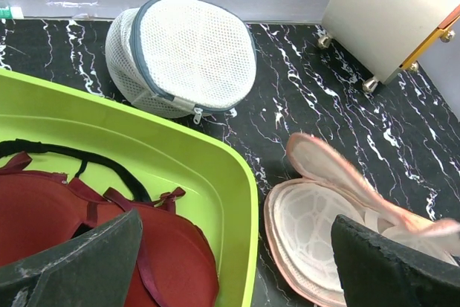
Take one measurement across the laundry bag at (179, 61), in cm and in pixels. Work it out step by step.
Real size ≈ 18.8 cm
Edge pixels: (106, 61), (255, 61)
Apparent size = 255 − 106 = 149 px
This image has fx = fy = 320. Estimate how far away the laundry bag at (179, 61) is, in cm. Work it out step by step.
Depth = focal length × real size / apparent size = 320 × 18.8 / 149 = 40.4 cm
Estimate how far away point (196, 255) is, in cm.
33.6
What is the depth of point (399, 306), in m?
0.085
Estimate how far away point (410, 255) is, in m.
0.093
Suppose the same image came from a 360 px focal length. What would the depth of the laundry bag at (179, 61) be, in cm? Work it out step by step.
Depth = focal length × real size / apparent size = 360 × 18.8 / 149 = 45.4 cm
